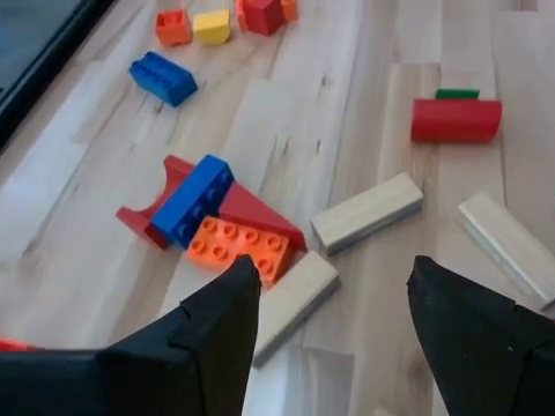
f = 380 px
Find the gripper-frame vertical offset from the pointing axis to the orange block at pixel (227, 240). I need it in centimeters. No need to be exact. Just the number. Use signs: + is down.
5
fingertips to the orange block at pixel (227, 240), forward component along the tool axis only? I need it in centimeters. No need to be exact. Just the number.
13
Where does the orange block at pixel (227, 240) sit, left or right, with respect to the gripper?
left
